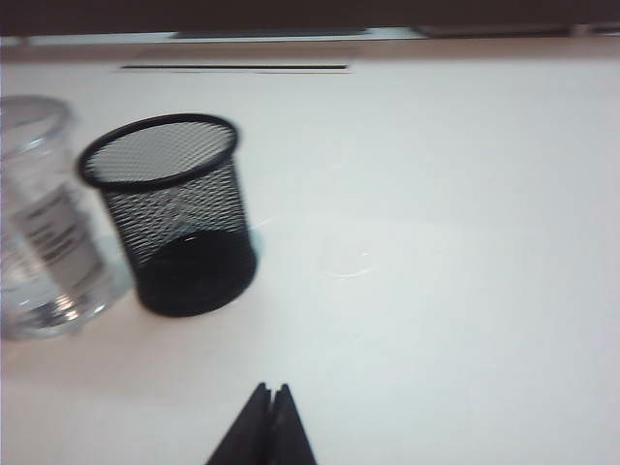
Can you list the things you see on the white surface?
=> A black mesh holder and a clear labelled container
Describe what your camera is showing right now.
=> An empty black mesh holder and a clear container with a label stand at the left of a mostly bare white surface, with a dark gripper tip at the bottom.
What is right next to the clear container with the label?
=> A black mesh cup
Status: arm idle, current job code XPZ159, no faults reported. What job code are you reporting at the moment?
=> My current job code is XPZ159.
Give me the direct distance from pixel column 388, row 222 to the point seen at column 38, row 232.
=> ~23.3 cm.
